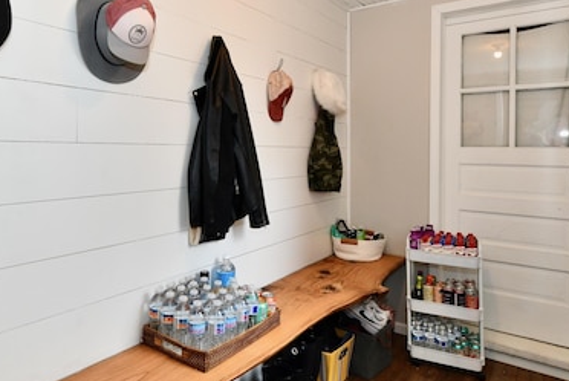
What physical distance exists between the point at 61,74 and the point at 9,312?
0.75m

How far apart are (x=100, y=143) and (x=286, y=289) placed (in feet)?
4.13

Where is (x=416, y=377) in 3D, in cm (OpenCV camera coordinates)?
(76, 107, 245)

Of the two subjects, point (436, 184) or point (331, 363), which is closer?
point (331, 363)

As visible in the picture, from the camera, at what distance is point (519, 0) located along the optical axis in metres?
2.44

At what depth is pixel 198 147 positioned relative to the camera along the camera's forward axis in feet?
5.47

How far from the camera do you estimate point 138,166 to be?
4.84 feet

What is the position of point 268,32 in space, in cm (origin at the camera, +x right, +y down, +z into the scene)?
(-10, -89, 210)

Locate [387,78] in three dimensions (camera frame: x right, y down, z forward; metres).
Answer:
(0.74, -0.83, 2.83)

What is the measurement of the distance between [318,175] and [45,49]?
174cm

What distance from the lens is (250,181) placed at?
183cm

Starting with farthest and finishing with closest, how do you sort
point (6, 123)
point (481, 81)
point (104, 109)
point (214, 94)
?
point (481, 81), point (214, 94), point (104, 109), point (6, 123)

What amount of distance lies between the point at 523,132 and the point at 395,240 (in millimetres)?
1088

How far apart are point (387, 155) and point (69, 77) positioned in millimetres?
2221

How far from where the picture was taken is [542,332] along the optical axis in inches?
103

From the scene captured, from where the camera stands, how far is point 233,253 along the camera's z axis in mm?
1956

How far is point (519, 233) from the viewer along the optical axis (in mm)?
2621

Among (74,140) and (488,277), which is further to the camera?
(488,277)

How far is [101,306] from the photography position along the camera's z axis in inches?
54.9

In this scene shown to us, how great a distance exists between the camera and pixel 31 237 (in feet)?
3.85

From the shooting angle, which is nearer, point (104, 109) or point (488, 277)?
point (104, 109)

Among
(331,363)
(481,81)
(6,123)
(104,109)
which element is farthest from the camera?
(481,81)

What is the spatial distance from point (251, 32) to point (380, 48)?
1242 millimetres
